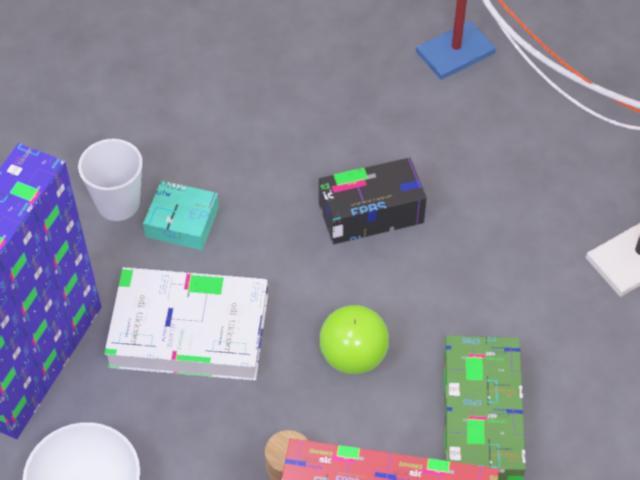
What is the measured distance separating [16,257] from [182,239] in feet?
1.127

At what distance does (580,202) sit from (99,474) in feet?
2.305

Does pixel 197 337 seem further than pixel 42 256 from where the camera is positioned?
Yes

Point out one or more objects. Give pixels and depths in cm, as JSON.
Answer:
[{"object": "book", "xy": [187, 323], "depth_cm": 167.4}]

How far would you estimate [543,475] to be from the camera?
1600 mm

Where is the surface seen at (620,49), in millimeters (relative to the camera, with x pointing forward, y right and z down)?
(1961, 421, -267)

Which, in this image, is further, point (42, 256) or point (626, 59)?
point (626, 59)

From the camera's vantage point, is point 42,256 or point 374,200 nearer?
point 42,256

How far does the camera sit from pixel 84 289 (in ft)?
5.423

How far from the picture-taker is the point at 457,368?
5.362 ft

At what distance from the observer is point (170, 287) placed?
1.702 metres

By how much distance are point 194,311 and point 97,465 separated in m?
0.217

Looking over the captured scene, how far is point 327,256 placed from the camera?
69.59 inches

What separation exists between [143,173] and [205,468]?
1.421 ft

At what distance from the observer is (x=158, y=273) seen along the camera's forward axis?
171.4 cm

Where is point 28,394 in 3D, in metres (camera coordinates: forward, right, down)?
(1.608, -0.335, 0.177)

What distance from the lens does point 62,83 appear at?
192.7cm

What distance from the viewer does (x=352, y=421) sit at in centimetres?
163.8
